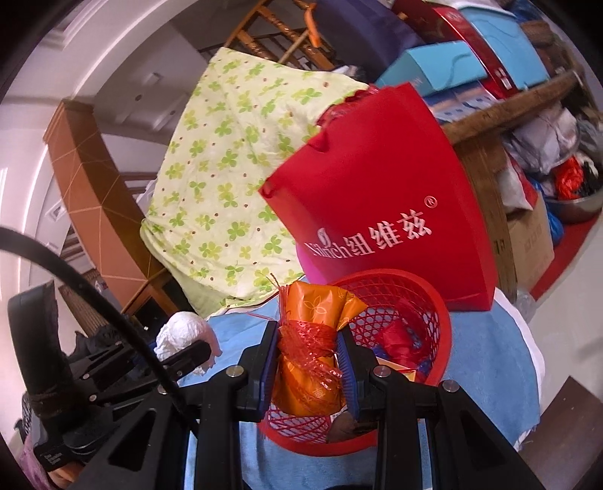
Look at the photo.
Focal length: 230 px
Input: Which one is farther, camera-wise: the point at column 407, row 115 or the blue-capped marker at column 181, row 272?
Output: Not found.
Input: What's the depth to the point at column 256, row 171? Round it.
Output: Roughly 1.15 m.
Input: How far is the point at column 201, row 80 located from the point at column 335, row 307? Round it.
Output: Roughly 1.66 m.
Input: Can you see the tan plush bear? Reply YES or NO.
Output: NO.
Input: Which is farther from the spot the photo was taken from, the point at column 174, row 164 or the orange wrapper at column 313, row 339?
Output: The point at column 174, row 164.
